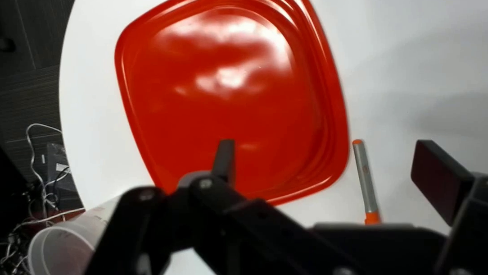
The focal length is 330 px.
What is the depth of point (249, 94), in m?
0.335
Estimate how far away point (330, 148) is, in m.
0.339
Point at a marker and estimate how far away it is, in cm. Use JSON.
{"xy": [369, 199], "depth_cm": 33.9}
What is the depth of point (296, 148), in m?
0.337
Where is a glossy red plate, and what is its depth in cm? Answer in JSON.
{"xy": [227, 71], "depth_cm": 33.6}
